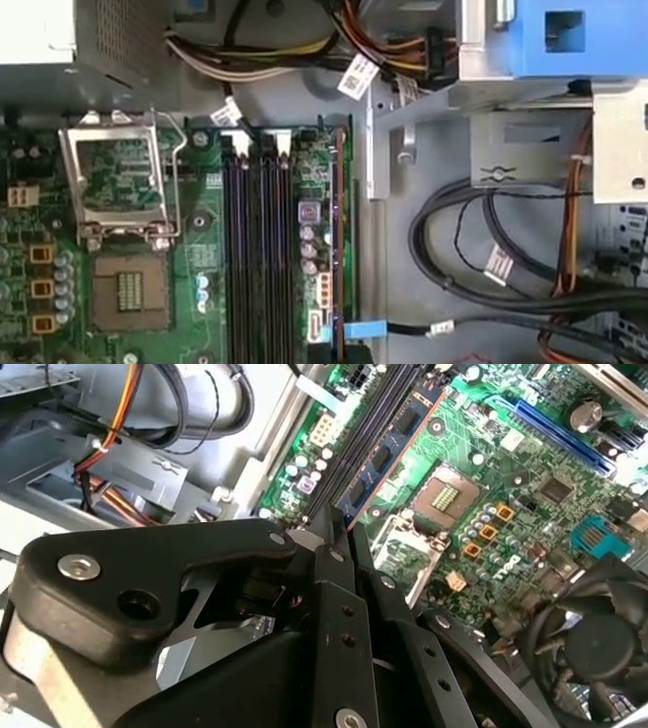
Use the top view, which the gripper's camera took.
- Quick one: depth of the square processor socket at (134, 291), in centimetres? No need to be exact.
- 30 cm
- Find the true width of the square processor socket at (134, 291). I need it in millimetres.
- 40 mm
